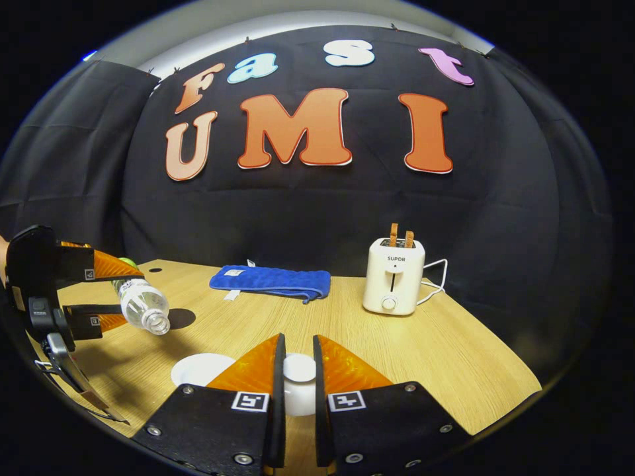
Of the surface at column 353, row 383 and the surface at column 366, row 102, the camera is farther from the surface at column 366, row 102.
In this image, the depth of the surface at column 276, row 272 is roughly 25.8 in.
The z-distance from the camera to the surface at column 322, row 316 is 17.0 in.
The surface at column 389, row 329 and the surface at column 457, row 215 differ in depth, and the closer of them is the surface at column 389, row 329.
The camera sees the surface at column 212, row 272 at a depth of 26.2 in.
